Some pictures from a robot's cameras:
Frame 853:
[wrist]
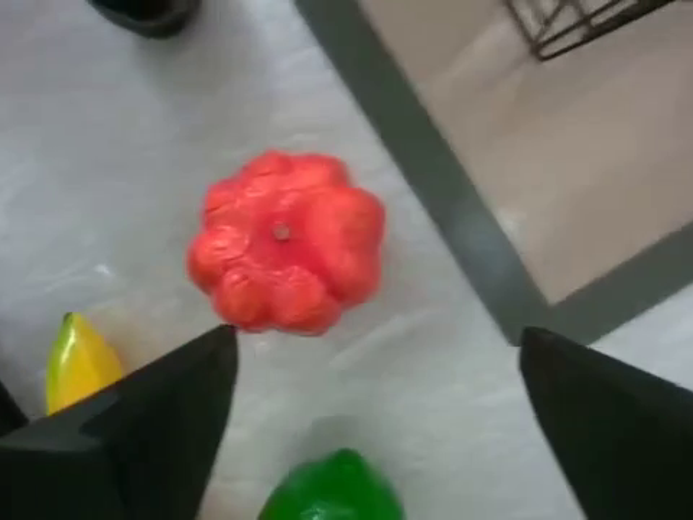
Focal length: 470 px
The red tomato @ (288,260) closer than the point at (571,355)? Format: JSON {"estimate": false}
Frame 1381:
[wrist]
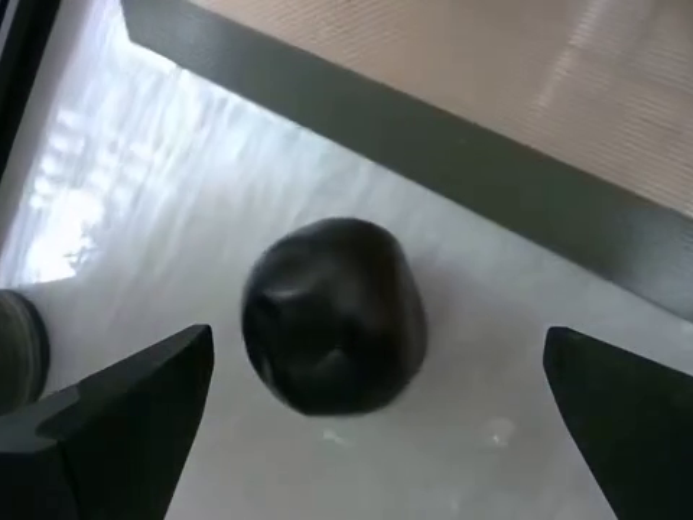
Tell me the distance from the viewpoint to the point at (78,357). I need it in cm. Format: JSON {"estimate_cm": 21.6}
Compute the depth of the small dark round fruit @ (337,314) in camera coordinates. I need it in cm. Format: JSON {"estimate_cm": 11.6}
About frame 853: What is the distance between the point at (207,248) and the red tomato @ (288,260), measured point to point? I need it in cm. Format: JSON {"estimate_cm": 3.0}
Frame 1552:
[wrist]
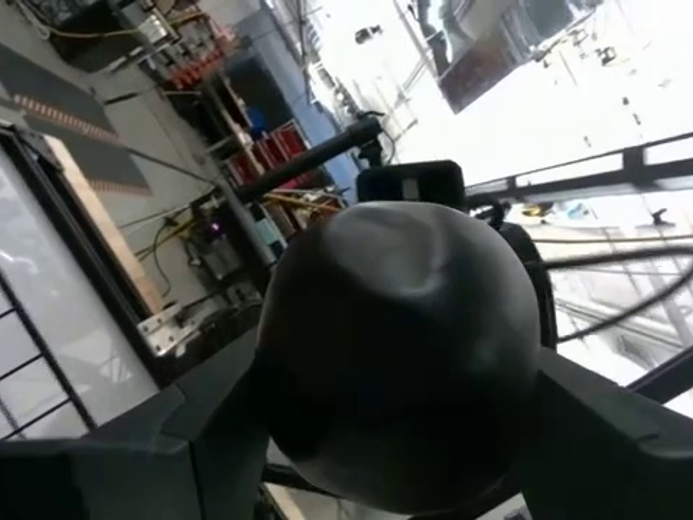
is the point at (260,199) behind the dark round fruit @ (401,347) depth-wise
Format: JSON {"estimate": true}
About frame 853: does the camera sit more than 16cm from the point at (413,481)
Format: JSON {"estimate": true}
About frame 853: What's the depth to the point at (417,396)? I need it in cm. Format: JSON {"estimate_cm": 22.8}
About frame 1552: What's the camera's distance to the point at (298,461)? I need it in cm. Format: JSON {"estimate_cm": 8.4}
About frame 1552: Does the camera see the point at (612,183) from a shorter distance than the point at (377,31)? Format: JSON {"estimate": true}
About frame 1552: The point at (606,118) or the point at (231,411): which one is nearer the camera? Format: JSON {"estimate": "point at (231,411)"}
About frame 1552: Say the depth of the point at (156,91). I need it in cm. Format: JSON {"estimate_cm": 487.1}
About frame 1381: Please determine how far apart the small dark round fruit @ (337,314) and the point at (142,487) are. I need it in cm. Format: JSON {"estimate_cm": 5.6}
